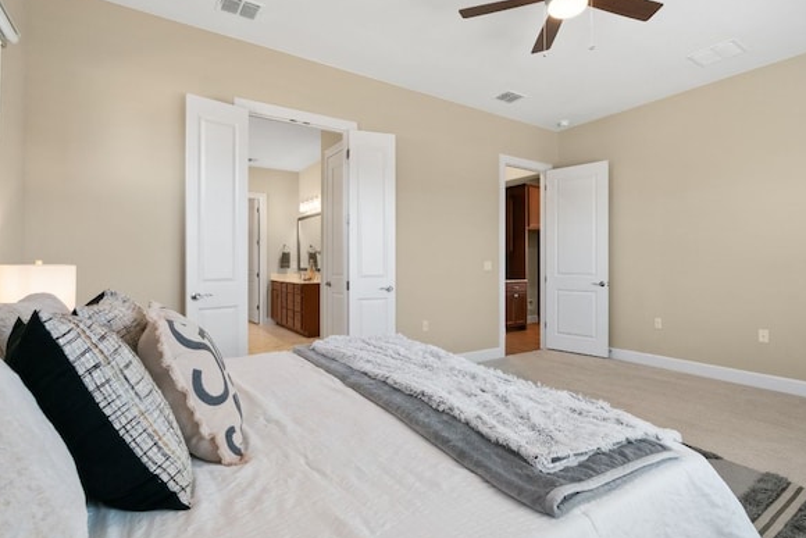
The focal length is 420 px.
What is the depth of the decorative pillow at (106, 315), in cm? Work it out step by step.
Edge pixels: (74, 309), (137, 348)
Actual size ≈ 20.8 cm
Size in pixels = sqrt((137 - 74)^2 + (348 - 309)^2) = 74 px
Depth = focal length * actual size / size in pixels = 420 * 20.8 / 74 = 118.1 cm
